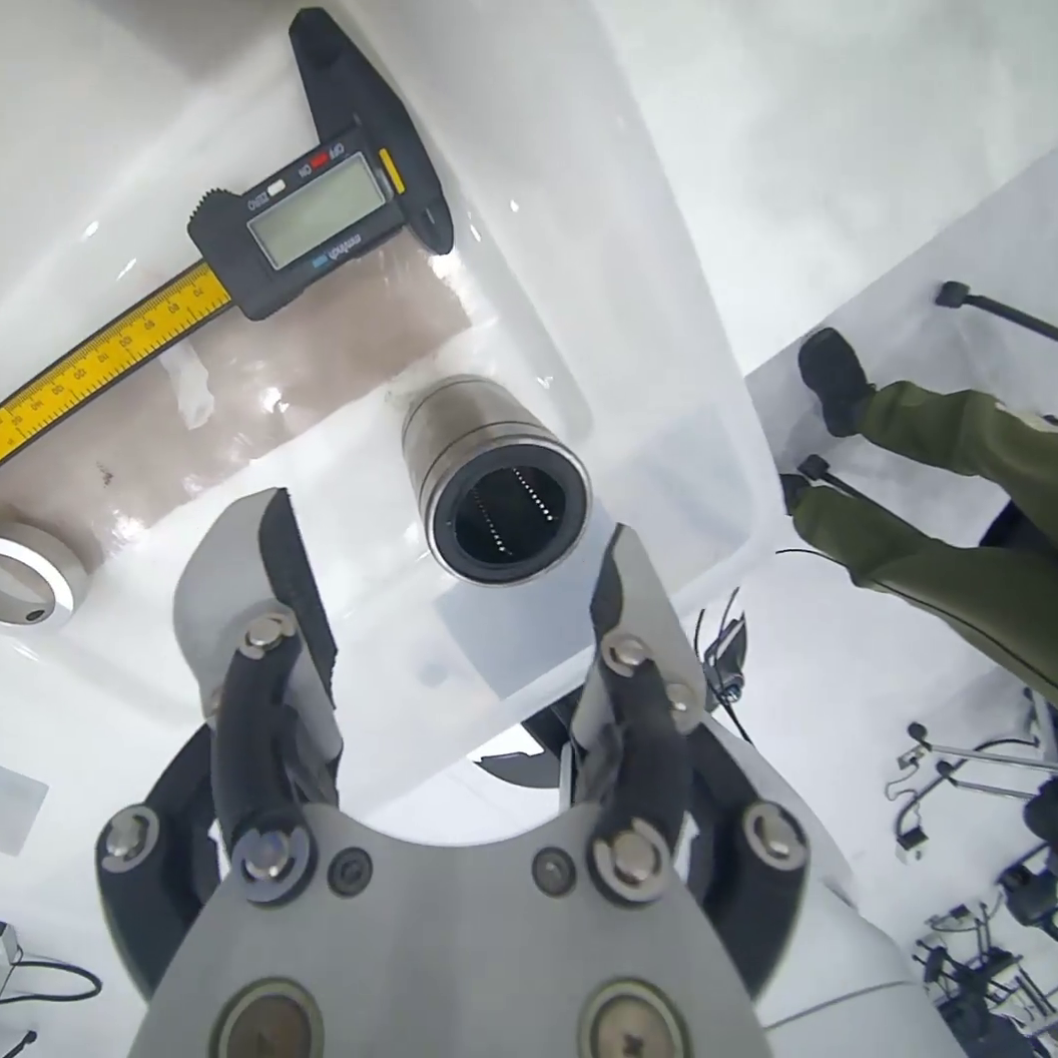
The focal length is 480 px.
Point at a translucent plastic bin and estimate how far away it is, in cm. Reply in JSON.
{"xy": [664, 332], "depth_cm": 19.7}
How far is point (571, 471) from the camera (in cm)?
13.8
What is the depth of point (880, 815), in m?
2.17
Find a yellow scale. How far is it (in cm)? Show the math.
Position in the image: (163, 332)
Opposite edges: (83, 343), (110, 383)
Apparent size = √((110 − 83)² + (383 − 343)²) = 48 px
Real size ≈ 1.5 cm
Distance = focal length × real size ÷ apparent size = 480 × 1.5 ÷ 48 = 15.0 cm
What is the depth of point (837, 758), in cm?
180.6
